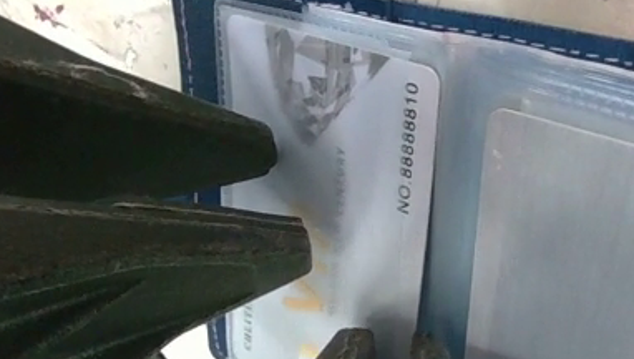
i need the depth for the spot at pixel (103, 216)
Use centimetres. It's 10.8 cm away.
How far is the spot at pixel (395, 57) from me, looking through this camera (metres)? The spot at pixel (395, 57) sits about 0.131 m away.
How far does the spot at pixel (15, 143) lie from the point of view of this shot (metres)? It's roughly 0.126 m from the lens.
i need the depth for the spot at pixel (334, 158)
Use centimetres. About 14.6 cm.
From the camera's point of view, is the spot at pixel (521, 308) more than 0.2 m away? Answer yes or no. No
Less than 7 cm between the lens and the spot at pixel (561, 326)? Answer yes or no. No
